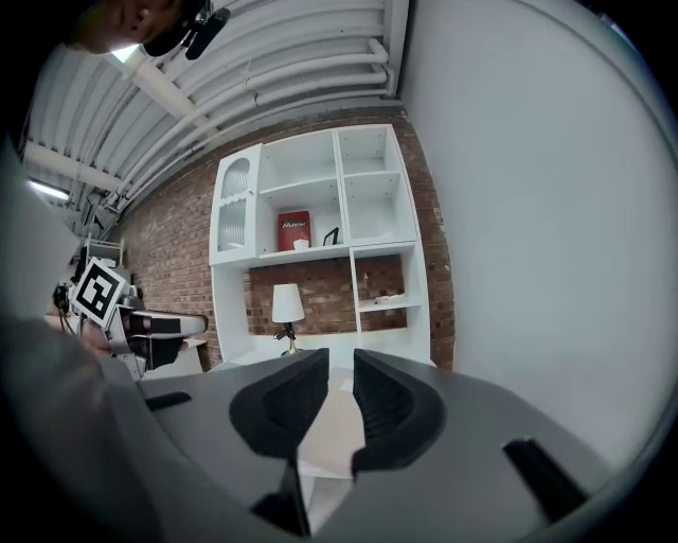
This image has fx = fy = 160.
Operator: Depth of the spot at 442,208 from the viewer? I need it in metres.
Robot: ~0.896 m
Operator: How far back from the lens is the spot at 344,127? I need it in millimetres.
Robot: ~685 mm
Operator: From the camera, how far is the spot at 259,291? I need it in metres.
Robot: ~0.993 m
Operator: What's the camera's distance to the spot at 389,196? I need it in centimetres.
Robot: ~85.6 cm
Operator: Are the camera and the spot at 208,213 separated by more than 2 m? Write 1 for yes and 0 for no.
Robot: 0
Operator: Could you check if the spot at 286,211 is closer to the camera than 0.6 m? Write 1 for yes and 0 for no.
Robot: 0
